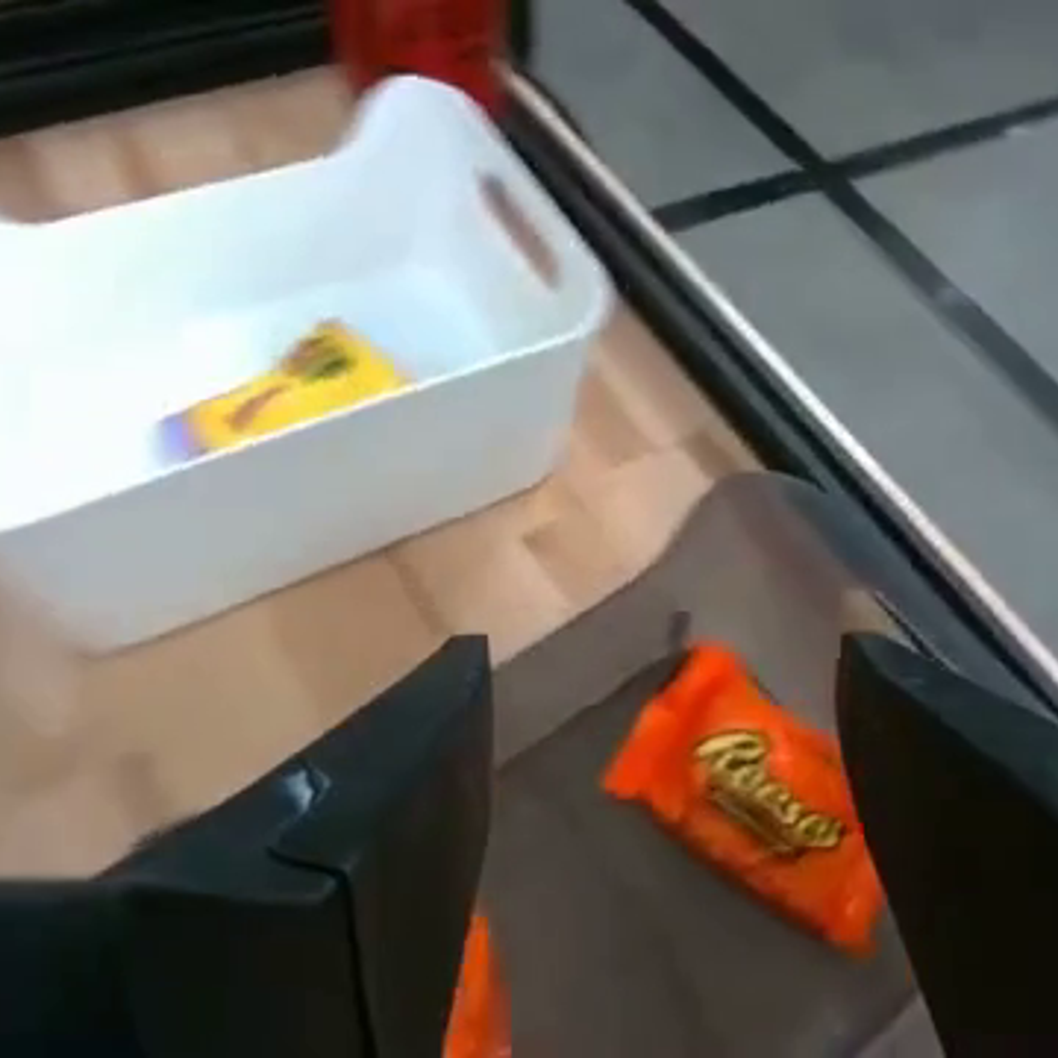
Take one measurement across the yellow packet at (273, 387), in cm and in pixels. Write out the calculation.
Physical span: about 7.7 cm
Edges: (162, 429), (374, 350)
Span in pixels = sqrt((374 - 162)^2 + (429 - 350)^2) = 226 px
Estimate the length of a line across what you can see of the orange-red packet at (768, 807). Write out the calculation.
Physical span: about 4.7 cm
Edges: (726, 871), (820, 733)
Span in pixels = sqrt((820 - 726)^2 + (871 - 733)^2) = 167 px
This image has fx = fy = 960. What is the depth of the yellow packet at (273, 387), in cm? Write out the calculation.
Distance = focal length * physical span / span in pixels = 960 * 7.7 / 226 = 32.7 cm
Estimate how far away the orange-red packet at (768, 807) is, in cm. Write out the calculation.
Distance = focal length * physical span / span in pixels = 960 * 4.7 / 167 = 27.0 cm
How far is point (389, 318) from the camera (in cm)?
37.2
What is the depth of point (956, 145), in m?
1.974
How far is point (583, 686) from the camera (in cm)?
29.3
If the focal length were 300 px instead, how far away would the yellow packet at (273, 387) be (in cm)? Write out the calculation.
Distance = focal length * physical span / span in pixels = 300 * 7.7 / 226 = 10.2 cm
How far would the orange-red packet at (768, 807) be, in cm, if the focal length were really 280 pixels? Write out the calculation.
Distance = focal length * physical span / span in pixels = 280 * 4.7 / 167 = 7.9 cm
